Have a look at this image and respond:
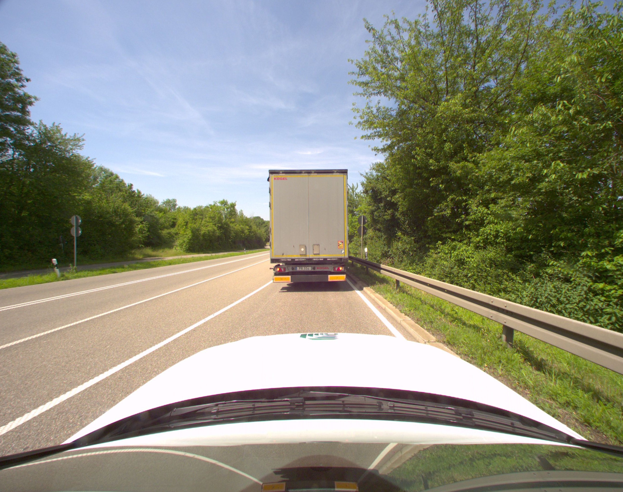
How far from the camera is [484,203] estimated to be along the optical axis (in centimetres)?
737

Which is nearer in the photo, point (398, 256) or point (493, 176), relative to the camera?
point (493, 176)

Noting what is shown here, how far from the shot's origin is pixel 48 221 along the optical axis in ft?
63.5

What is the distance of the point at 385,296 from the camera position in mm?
6244

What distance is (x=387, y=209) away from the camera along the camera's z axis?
14190mm

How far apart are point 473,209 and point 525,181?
2256 mm

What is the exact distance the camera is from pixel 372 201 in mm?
15910

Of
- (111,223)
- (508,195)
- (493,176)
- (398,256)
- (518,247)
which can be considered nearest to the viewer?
(493,176)

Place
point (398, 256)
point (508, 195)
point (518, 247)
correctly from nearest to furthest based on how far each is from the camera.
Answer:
1. point (508, 195)
2. point (518, 247)
3. point (398, 256)

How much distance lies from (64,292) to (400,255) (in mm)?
14806

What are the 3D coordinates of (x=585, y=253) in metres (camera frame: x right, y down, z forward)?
(4.96, 0.16, 4.29)

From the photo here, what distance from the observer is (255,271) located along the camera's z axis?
45.9ft

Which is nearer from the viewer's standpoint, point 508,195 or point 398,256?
point 508,195

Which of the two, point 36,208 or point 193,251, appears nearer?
point 36,208

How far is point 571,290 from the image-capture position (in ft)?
14.2

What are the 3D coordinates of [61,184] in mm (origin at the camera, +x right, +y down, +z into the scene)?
(-19102, -4490, 17531)

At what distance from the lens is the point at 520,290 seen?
17.3 feet

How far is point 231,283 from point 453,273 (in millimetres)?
8397

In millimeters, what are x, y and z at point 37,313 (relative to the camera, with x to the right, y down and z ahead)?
(-6681, 1639, 5588)

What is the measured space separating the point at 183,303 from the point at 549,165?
8.97 meters

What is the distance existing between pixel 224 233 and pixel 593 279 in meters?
58.1

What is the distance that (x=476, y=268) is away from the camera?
6705mm

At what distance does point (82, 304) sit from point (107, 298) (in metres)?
0.71
